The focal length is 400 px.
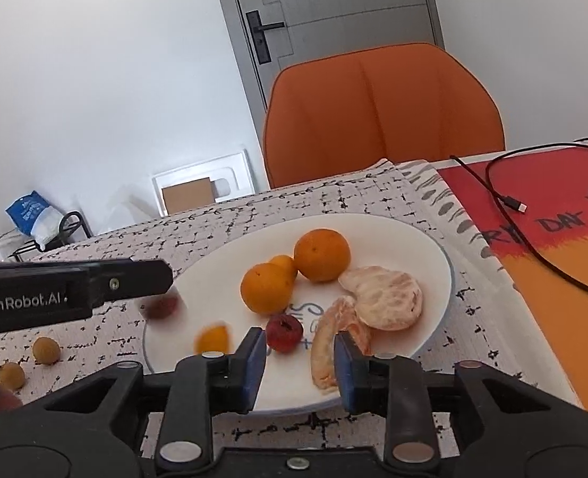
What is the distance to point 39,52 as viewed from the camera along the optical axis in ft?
4.938

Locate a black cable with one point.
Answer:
(569, 275)

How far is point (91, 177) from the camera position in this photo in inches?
70.93

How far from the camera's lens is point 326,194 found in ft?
1.591

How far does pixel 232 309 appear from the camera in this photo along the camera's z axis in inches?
11.94

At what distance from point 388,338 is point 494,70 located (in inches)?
49.98

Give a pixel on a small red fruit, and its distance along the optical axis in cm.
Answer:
(284, 332), 24.5 cm

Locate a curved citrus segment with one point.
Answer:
(330, 344)

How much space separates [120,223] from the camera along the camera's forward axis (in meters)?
1.703

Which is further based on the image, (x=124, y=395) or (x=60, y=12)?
(x=60, y=12)

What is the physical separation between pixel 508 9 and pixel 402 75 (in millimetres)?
548

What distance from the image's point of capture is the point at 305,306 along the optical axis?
29.2 cm

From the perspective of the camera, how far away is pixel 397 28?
1.483 metres

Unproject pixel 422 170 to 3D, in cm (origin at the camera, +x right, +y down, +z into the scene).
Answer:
(15.9, -8.5, 46.9)

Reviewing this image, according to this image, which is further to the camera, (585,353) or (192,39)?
(192,39)

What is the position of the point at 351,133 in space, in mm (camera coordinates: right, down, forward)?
(114, -209, 763)

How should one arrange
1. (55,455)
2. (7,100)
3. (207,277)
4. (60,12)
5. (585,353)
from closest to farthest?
1. (55,455)
2. (585,353)
3. (207,277)
4. (60,12)
5. (7,100)

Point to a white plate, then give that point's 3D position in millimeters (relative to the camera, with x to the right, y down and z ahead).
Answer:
(415, 243), at (86, 3, 274)

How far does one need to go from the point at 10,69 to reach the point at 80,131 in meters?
0.573

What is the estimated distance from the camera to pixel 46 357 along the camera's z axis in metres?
0.295

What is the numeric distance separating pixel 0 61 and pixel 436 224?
2228 millimetres
